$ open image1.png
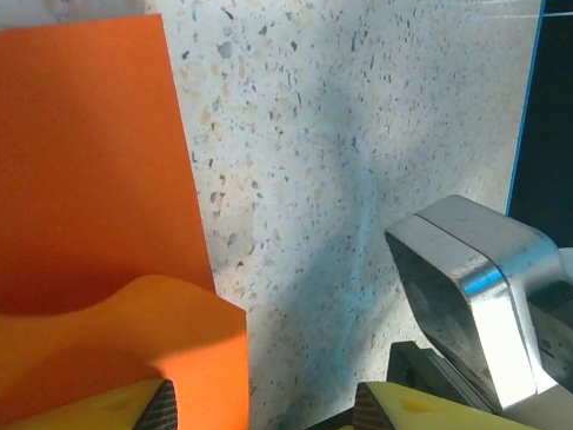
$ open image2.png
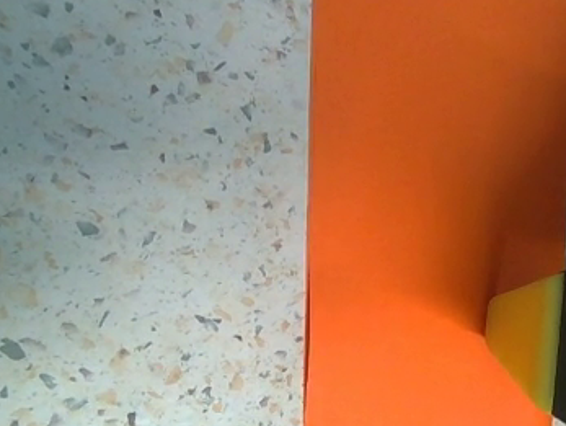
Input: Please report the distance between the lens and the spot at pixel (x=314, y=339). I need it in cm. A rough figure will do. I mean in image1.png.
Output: 16
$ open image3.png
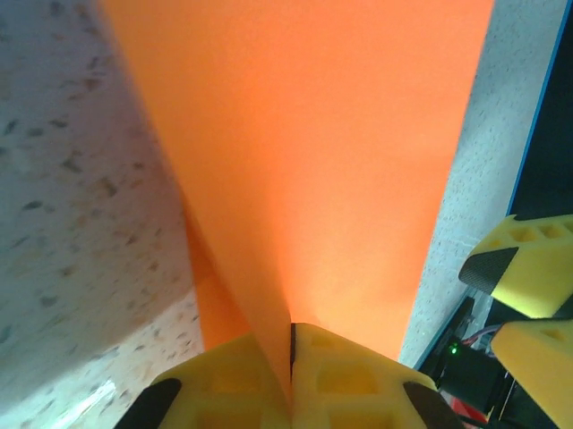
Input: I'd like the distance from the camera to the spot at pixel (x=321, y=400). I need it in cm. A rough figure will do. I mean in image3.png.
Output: 6
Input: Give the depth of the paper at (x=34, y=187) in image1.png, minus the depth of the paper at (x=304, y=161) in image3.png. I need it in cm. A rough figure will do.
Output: -4
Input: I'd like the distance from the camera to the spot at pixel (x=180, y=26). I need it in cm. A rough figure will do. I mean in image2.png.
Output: 14
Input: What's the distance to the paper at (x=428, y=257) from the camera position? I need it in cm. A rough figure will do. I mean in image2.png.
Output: 18
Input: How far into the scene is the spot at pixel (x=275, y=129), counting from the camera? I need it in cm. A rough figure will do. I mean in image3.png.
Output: 9
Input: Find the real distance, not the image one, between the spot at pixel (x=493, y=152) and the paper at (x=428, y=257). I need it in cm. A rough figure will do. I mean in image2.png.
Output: 4
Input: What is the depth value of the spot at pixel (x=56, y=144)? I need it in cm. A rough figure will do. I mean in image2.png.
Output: 13
